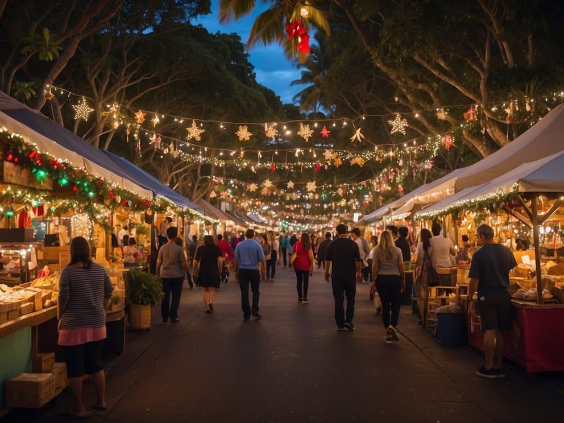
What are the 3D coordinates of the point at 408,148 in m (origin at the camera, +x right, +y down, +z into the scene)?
(4.84, -2.43, 24.13)

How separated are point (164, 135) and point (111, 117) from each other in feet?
33.9

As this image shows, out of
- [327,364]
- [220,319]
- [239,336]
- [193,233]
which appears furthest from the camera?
[193,233]

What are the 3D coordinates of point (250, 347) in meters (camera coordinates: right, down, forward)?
(-0.48, 2.07, 9.40)

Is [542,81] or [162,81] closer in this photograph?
[542,81]

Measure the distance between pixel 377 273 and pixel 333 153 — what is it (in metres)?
17.6

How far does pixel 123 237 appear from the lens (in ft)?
56.4

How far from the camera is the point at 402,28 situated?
615 inches

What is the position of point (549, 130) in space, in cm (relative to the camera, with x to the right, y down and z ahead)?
(486, -148, 1162)

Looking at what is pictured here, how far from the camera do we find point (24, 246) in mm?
10538

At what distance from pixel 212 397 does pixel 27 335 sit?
6.69ft

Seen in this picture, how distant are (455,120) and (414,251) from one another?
4446 mm

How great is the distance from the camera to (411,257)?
59.2ft

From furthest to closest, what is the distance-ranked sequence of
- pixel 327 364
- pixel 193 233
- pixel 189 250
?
pixel 193 233 → pixel 189 250 → pixel 327 364

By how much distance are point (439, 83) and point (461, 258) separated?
7.45 m

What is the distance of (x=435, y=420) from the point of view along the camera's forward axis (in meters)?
5.71

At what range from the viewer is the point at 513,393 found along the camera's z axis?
680cm

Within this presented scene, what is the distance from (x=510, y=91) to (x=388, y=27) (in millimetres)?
3420

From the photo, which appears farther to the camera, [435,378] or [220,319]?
[220,319]

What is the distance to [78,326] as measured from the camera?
5726 mm

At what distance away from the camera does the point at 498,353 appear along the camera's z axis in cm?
765

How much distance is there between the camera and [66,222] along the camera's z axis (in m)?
15.7

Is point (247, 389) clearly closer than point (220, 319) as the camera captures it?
Yes
